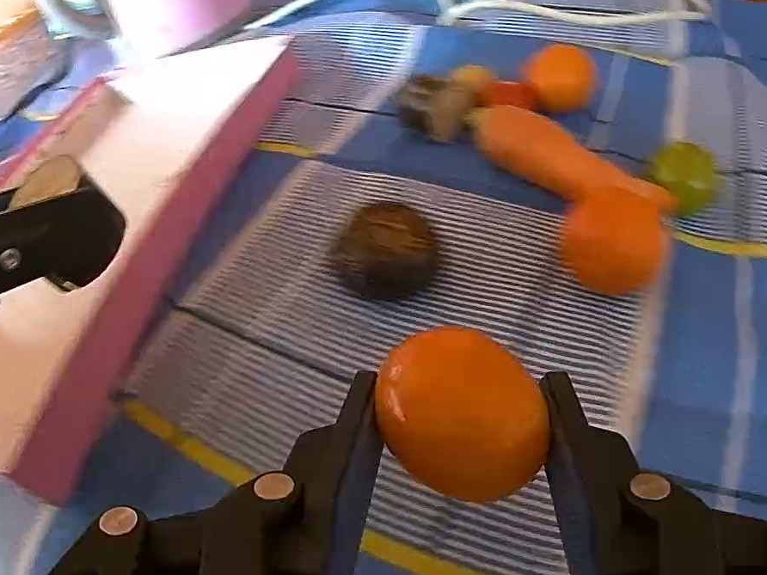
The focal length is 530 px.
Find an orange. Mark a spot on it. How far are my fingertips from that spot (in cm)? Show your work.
Where the fingertips would meet: at (464, 389), depth ≈ 12.9 cm
Orange: at (462, 413), depth ≈ 9.7 cm
Forward = object depth - fingertip depth = 9.7 - 12.9 = -3.2 cm
Right of the fingertips ≈ -0.1 cm
Down from the fingertips ≈ -0.4 cm
Total distance = √(forward² + right² + down²) = √((-3.2)² + (-0.1)² + (-0.4)²) = 3.2 cm
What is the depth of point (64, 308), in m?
0.20
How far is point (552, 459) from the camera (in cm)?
9.6
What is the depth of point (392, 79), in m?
0.32
